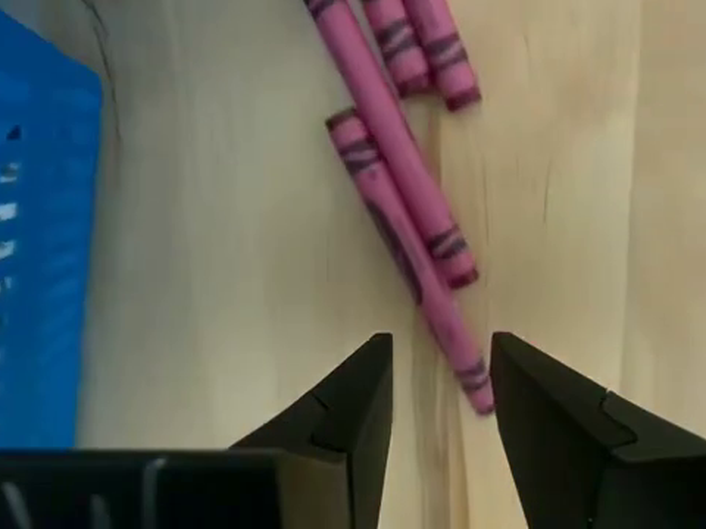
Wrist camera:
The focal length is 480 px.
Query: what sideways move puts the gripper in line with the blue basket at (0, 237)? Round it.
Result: Estimate: 8 cm to the left.
